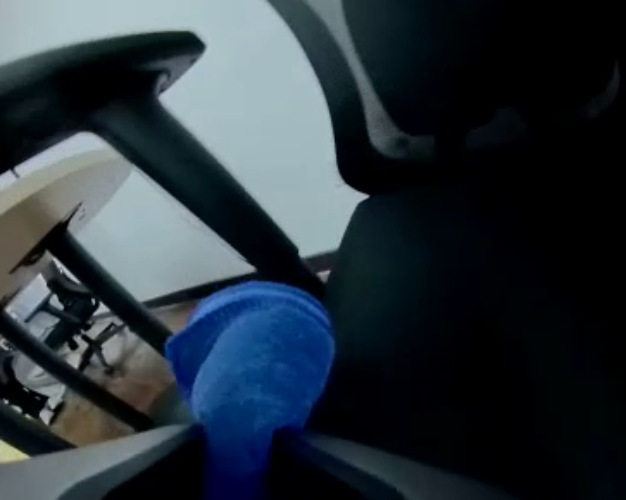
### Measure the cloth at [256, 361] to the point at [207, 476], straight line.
Looks like 5 centimetres.

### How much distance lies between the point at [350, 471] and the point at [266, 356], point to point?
Somewhere around 5 centimetres.

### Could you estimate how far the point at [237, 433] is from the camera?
Roughly 7 centimetres.

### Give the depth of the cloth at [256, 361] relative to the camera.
Somewhere near 9 centimetres.

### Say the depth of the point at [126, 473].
About 4 centimetres from the camera.

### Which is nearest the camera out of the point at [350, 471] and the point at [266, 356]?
The nearer one is the point at [350, 471].

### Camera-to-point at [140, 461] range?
About 4 centimetres from the camera.

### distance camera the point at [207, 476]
Depth: 7 centimetres.

